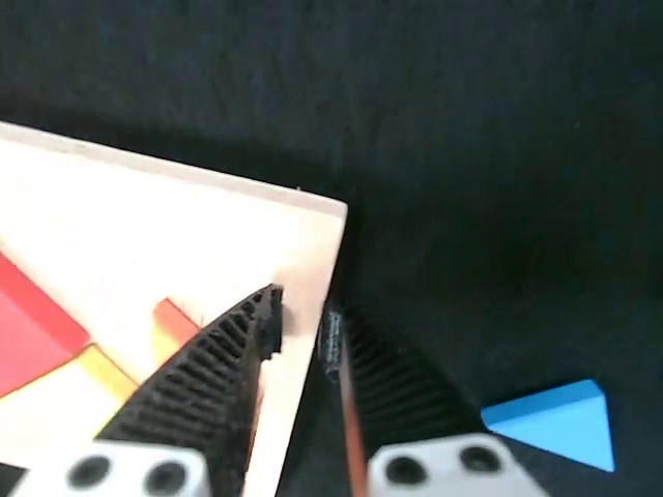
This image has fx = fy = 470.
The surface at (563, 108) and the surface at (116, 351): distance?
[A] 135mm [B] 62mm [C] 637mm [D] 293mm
[A]
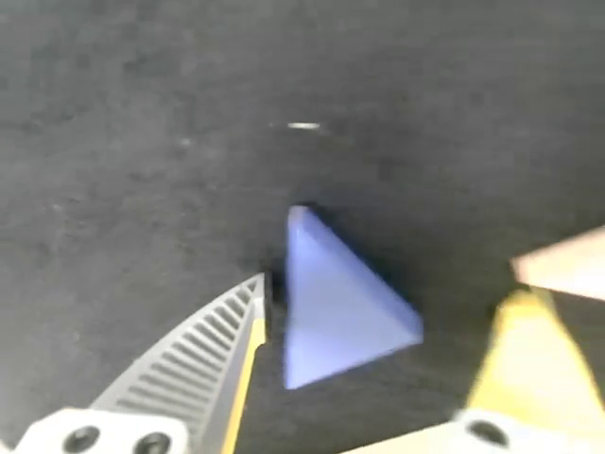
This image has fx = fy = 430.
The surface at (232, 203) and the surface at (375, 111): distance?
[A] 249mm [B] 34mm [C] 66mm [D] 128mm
[B]
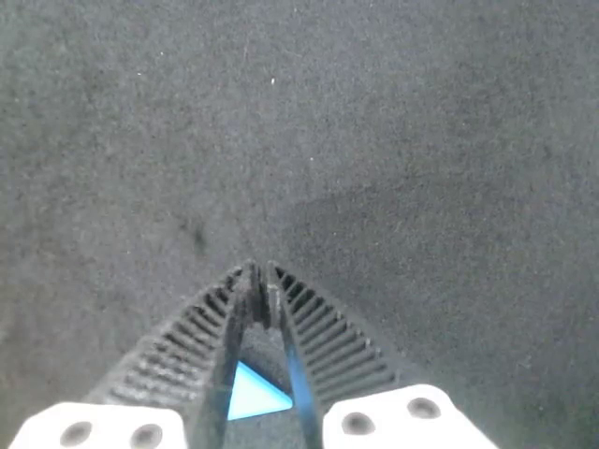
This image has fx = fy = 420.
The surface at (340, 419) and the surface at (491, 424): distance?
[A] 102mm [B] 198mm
[A]
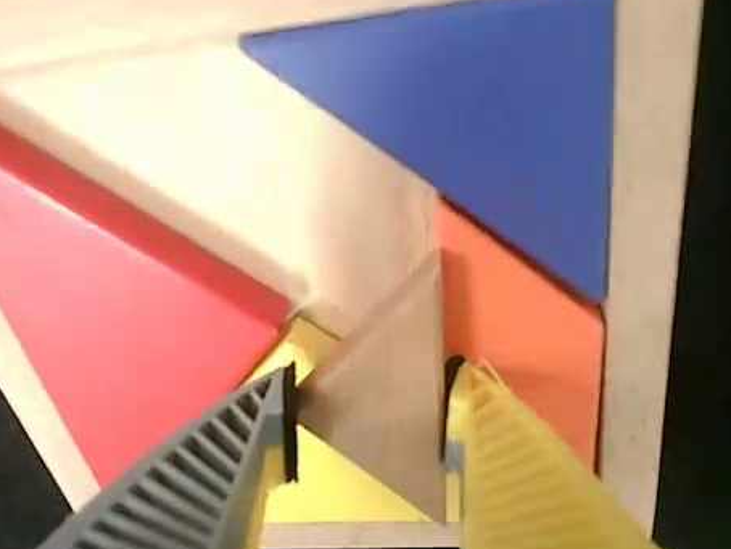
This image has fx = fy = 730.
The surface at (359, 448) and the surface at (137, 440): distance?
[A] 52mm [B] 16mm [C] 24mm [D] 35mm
[A]
